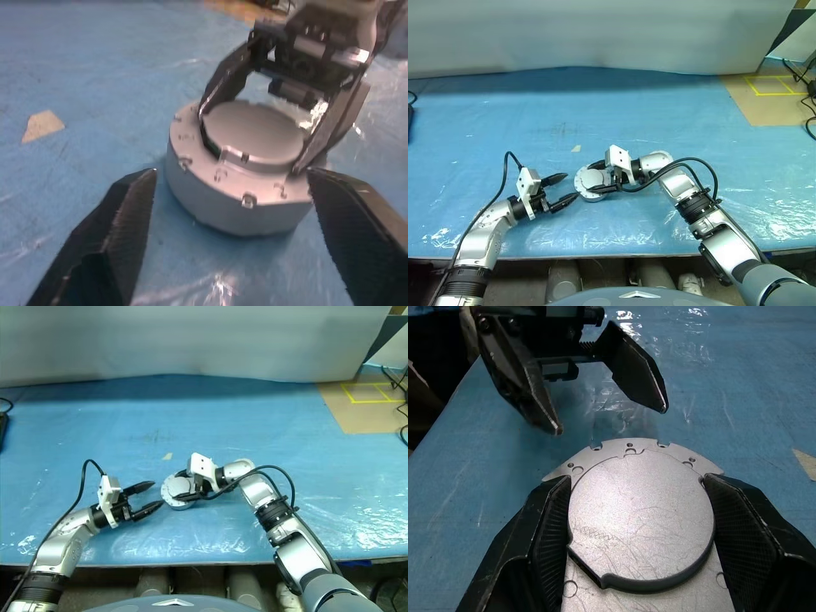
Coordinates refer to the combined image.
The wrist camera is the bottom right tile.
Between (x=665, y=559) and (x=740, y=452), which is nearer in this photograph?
(x=665, y=559)

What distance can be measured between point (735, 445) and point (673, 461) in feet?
0.336

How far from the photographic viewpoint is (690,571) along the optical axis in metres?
0.074

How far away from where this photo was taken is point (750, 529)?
0.225 ft

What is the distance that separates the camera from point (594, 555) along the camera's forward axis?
0.075 metres

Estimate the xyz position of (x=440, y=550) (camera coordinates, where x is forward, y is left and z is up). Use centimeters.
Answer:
(13.2, 9.1, -4.8)

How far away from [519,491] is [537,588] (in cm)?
10.2

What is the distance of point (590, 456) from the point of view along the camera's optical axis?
112 mm

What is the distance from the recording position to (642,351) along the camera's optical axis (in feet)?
0.485

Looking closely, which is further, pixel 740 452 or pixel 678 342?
pixel 678 342

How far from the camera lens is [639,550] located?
77 mm

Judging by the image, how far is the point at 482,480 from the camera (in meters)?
0.163

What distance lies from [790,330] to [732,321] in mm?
71

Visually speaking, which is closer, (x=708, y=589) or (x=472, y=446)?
(x=708, y=589)

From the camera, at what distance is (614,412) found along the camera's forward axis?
0.207m

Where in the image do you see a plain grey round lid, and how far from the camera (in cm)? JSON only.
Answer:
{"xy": [641, 519], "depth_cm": 8.5}

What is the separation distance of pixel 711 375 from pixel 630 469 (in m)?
0.195

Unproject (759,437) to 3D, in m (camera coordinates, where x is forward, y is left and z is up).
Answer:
(0.189, -0.113, 0.017)
